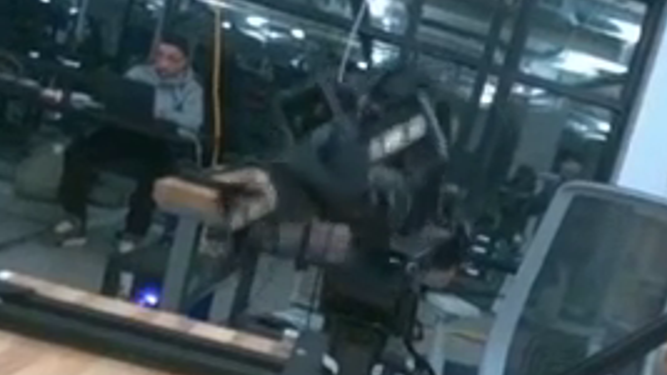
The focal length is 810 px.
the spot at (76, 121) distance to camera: 4678 millimetres.
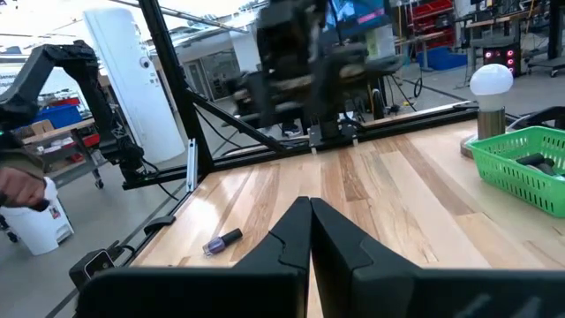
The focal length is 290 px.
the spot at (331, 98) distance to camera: 344 millimetres.
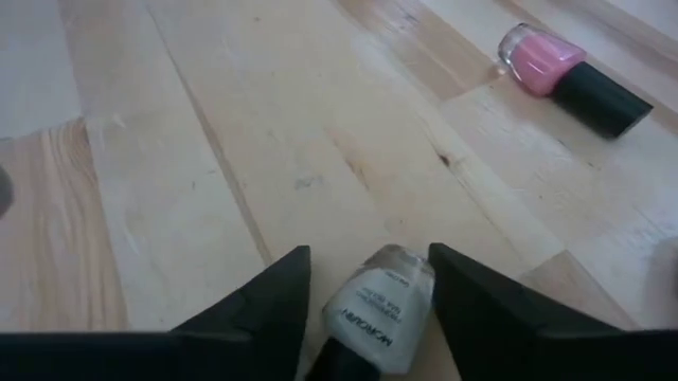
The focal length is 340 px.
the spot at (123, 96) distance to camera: 157 millimetres.
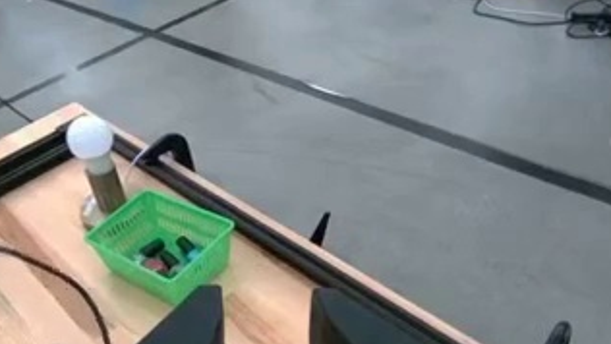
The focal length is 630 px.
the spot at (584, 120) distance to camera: 2464 millimetres.
